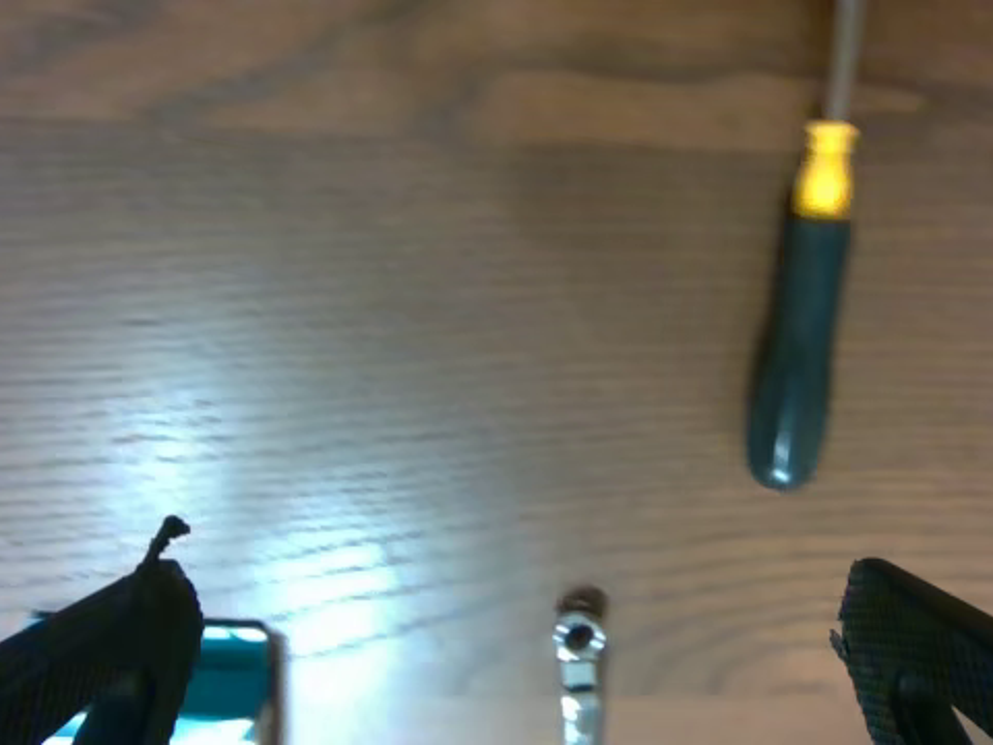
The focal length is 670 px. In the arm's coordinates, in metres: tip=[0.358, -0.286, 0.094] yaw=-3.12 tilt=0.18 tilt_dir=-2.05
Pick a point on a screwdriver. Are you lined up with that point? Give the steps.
Screwdriver: pixel (793, 383)
Spot straight below the gripper: (483, 395)
Error right in the image ≈ 0.081 m
Error up in the image ≈ 0.007 m
Image right, in the arm's axes = (cos(yaw), sin(yaw)) = (cos(-3.12), sin(-3.12)) = (-1.000, -0.022)
Image up, in the arm's axes = (-sin(yaw), cos(yaw)) = (0.022, -1.000)
Move = error right × image right + error up × image up = 0.081 × (-1.000, -0.022) + 0.007 × (0.022, -1.000) = (-0.081, -0.009) m
Goal = tip + move = (0.358, -0.286) + (-0.081, -0.009) = (0.277, -0.295) m
Distance to move = √((-0.081)² + (-0.009)²) = 0.081 m
Lined up (within 0.02 m)? 0.081 ≥ 0.02, so no
